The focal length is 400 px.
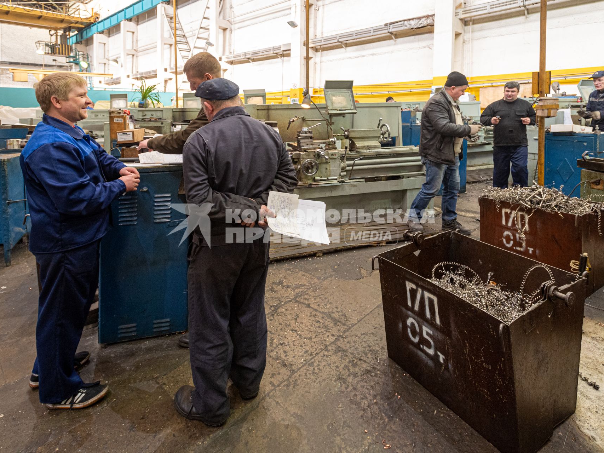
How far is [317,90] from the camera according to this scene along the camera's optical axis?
1132 centimetres

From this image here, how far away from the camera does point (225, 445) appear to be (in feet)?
4.54

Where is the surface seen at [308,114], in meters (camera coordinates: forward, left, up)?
(4.15, -0.06, 1.18)

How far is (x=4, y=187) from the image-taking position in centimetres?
312

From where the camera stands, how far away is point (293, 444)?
1.39 m

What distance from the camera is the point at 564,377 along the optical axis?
4.61ft

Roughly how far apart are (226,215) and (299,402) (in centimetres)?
84

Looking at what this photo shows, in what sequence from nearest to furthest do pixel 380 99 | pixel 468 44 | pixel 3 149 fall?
pixel 3 149, pixel 468 44, pixel 380 99

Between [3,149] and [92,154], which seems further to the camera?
[3,149]

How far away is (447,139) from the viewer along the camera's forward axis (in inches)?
136

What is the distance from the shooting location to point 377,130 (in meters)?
4.09

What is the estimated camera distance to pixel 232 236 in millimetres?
1357

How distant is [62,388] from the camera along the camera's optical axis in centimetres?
152

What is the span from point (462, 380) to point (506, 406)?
0.59ft

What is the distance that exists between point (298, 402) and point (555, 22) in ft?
27.2

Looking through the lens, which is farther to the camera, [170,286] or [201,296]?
[170,286]

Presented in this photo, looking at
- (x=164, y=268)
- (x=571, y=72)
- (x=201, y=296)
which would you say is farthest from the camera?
(x=571, y=72)

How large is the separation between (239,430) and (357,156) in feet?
9.05

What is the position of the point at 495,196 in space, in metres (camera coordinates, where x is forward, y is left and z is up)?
(2.70, -1.31, 0.20)

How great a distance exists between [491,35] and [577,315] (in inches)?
326

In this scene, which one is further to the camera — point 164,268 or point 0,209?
point 0,209

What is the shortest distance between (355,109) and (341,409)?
10.3 ft

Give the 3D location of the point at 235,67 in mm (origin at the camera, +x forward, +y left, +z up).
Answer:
(13496, 2266, 5453)
